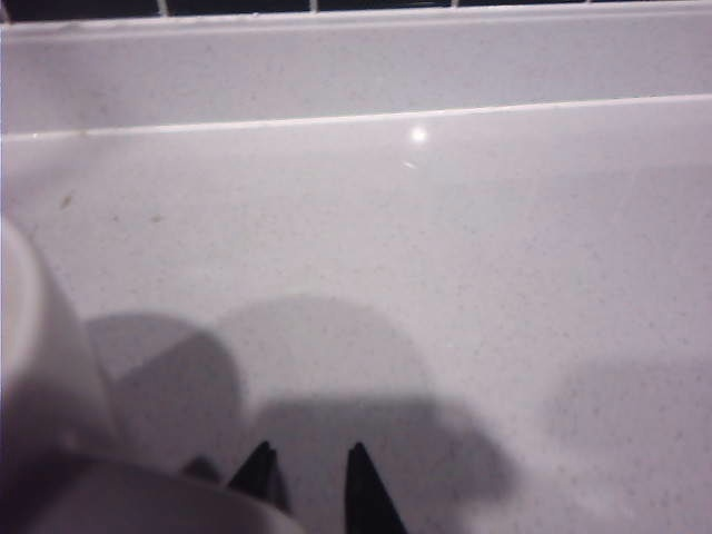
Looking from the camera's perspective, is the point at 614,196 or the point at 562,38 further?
the point at 562,38

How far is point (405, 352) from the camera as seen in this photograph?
17.8cm

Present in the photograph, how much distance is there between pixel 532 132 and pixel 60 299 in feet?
0.826

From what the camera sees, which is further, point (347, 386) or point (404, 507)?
point (347, 386)

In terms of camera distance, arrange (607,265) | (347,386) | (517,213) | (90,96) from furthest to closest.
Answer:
(90,96)
(517,213)
(607,265)
(347,386)

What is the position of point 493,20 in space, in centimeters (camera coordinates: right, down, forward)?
(7.2, -13.4, 27.8)

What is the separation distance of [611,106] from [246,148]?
0.224 metres

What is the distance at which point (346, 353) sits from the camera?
17.7 cm

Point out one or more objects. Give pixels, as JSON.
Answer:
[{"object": "mug", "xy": [45, 356]}]

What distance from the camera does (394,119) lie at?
0.303m

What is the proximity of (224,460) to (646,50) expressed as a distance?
1.037 feet

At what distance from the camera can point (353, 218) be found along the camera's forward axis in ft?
0.768

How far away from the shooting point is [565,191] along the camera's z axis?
25.0 cm

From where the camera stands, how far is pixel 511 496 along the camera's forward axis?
0.465ft

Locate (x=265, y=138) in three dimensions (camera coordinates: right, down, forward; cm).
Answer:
(-5.5, -7.2, 28.7)

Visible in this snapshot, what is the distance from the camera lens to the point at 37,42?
0.834ft

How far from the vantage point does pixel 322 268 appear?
0.686 feet

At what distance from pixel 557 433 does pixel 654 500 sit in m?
0.030
